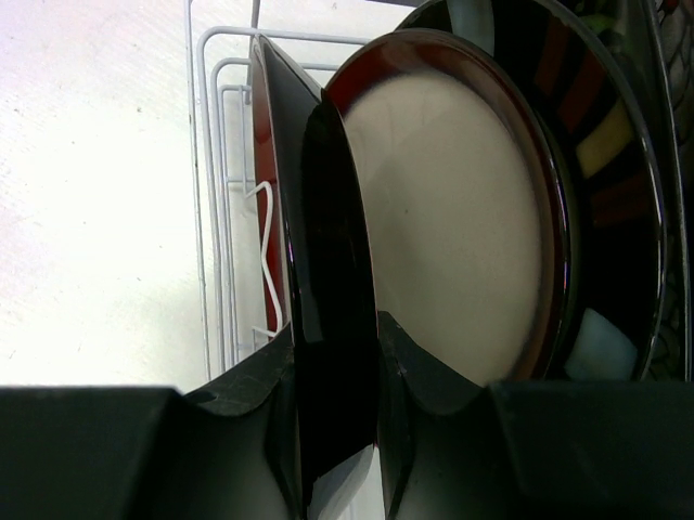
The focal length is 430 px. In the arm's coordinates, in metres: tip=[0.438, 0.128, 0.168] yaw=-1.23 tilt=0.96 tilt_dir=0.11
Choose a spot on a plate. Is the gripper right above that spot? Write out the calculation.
Plate: pixel (565, 70)
Where the gripper would land: (277, 302)
Error right in the picture ≈ 0.061 m
Error up in the picture ≈ 0.078 m
Picture right, in the arm's axes = (cos(yaw), sin(yaw)) = (cos(-1.23), sin(-1.23)) = (0.334, -0.942)
Picture up, in the arm's axes = (-sin(yaw), cos(yaw)) = (0.942, 0.334)
Move = error right × picture right + error up × picture up = 0.061 × (0.334, -0.942) + 0.078 × (0.942, 0.334) = (0.094, -0.031) m
Goal = tip + move = (0.438, 0.128) + (0.094, -0.031) = (0.532, 0.097) m
Distance to move = √(0.094² + (-0.031)²) = 0.099 m
Lined up (within 0.02 m)? 0.099 ≥ 0.02, so no
